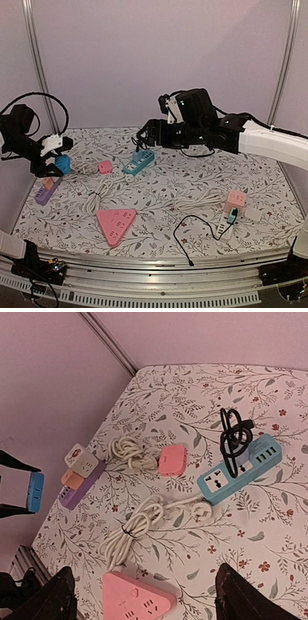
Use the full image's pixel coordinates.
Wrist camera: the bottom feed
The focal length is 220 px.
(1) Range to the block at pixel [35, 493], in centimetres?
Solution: 30.1 cm
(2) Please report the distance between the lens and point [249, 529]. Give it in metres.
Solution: 0.323 m
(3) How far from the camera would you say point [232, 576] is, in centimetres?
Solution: 7.8 cm
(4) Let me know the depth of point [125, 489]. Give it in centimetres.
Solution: 49.2 cm
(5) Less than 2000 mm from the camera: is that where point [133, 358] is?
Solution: yes
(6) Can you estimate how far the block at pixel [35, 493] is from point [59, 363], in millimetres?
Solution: 443 mm
